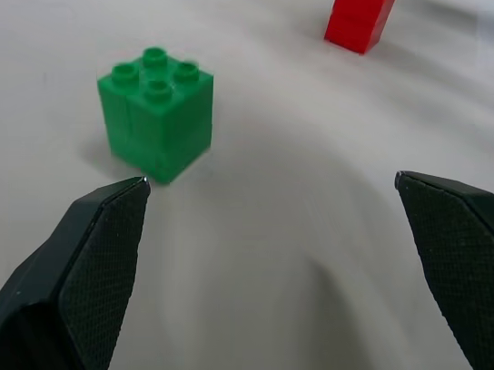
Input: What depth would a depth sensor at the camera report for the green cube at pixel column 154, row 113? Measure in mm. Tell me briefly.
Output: The green cube at pixel column 154, row 113 lies at roughly 121 millimetres from the camera.
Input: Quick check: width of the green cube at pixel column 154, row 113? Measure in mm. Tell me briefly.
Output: The real width of the green cube at pixel column 154, row 113 is roughly 51 millimetres.
